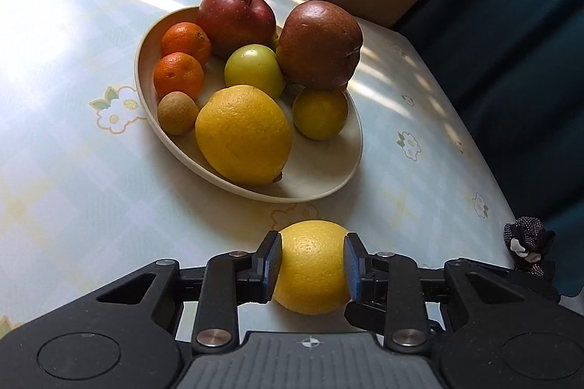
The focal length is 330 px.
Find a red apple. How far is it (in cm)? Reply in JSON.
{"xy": [234, 18], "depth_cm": 22.9}
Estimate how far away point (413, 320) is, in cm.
6.7
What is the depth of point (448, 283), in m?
0.09
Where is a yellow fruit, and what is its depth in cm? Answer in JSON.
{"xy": [311, 284], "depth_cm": 14.5}
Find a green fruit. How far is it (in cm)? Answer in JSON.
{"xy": [254, 66], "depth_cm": 22.6}
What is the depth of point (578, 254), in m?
0.44
